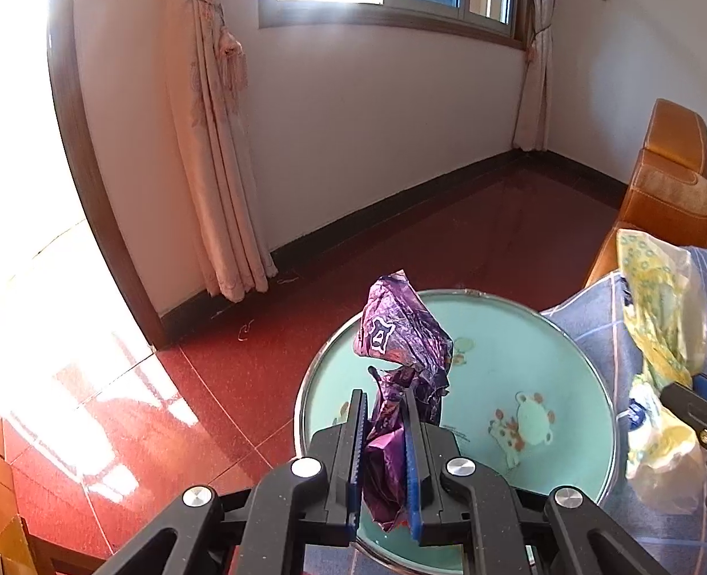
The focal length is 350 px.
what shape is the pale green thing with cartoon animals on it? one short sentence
it's round.
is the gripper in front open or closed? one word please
closed
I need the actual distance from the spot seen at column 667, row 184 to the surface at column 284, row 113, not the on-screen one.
About 49.0 inches
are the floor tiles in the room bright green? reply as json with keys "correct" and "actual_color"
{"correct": false, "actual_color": "dark red"}
